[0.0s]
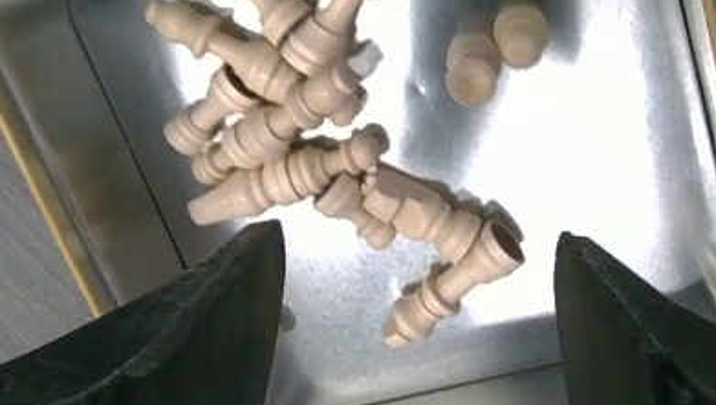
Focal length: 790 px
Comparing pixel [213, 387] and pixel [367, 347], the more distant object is pixel [367, 347].
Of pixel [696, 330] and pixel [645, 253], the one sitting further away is pixel [645, 253].
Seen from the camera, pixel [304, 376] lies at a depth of 30.2 cm.
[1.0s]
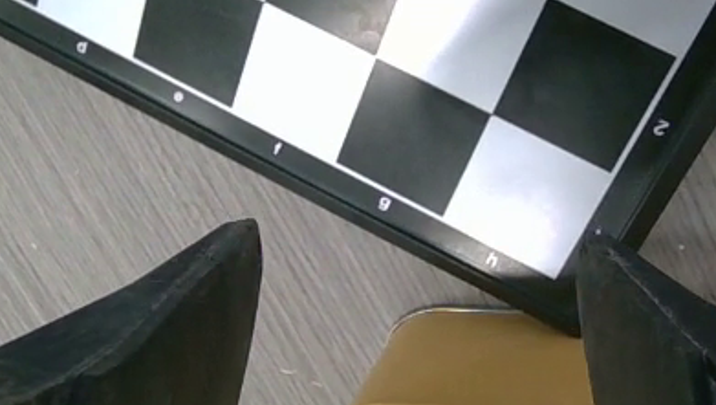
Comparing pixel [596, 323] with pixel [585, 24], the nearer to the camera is pixel [596, 323].
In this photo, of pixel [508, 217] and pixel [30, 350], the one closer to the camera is pixel [30, 350].
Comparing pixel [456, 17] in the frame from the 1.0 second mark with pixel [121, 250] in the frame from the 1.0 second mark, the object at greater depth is pixel [121, 250] in the frame from the 1.0 second mark.
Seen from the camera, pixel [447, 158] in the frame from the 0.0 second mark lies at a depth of 25.8 cm.
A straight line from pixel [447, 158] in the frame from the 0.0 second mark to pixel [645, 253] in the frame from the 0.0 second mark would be 7.4 cm long.
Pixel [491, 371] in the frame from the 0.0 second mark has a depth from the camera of 28.7 cm.
